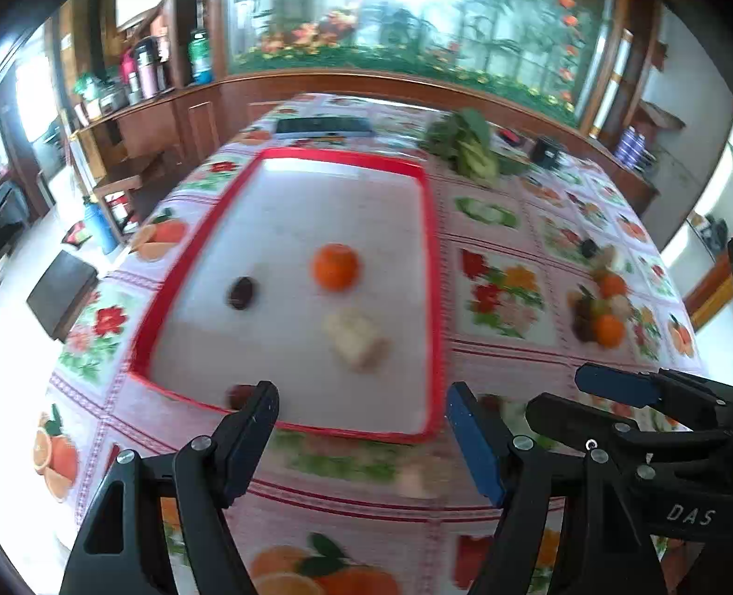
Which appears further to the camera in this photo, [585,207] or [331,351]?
[585,207]

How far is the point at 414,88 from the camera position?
0.974 metres

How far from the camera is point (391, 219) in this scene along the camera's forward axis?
0.930ft

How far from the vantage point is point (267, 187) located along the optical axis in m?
0.301

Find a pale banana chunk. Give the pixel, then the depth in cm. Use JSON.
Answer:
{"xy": [359, 336], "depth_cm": 17.6}

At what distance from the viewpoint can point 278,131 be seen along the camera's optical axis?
15.26 inches

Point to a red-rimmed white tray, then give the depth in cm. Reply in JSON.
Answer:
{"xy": [433, 292], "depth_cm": 20.3}

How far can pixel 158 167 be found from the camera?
0.998 meters

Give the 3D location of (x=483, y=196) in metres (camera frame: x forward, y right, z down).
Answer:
(0.338, 0.154, -0.133)

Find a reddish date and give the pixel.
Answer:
[240, 395]

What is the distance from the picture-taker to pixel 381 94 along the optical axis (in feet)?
3.333

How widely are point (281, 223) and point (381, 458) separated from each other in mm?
223

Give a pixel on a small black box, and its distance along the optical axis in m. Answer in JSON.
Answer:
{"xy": [545, 152], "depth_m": 0.437}

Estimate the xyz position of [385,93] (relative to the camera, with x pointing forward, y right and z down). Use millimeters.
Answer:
(1010, 85, -883)

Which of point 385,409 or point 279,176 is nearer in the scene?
point 385,409

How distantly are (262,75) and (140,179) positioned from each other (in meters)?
0.698

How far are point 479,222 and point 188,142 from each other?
1.441 metres

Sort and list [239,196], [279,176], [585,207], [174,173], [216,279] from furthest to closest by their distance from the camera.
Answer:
[174,173]
[585,207]
[279,176]
[239,196]
[216,279]

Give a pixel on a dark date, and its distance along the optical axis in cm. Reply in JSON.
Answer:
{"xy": [241, 292], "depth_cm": 19.6}

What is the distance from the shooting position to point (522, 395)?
0.610ft

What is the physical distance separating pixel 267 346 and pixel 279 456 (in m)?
0.076

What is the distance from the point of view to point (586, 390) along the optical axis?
13.3cm
